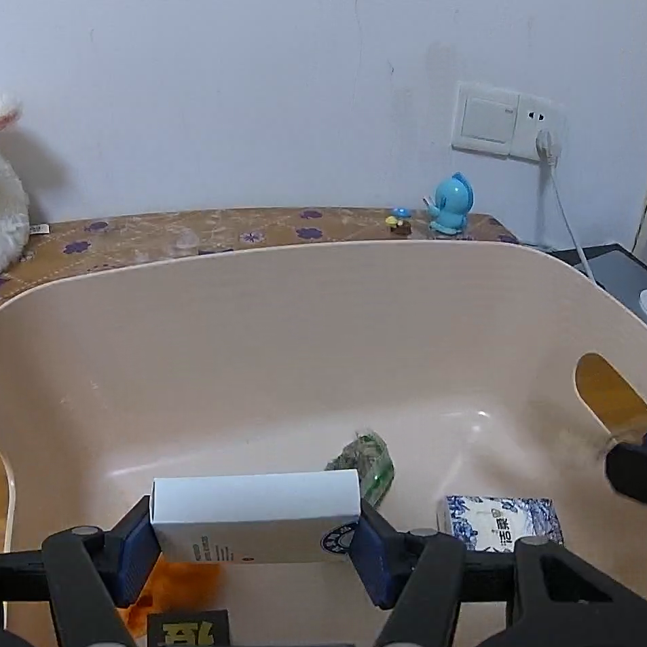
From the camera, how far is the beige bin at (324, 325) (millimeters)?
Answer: It's about 255 millimeters away.
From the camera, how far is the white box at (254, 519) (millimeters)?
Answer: It's about 127 millimeters away.
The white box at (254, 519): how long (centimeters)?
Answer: Around 5.4 centimeters, longest side.
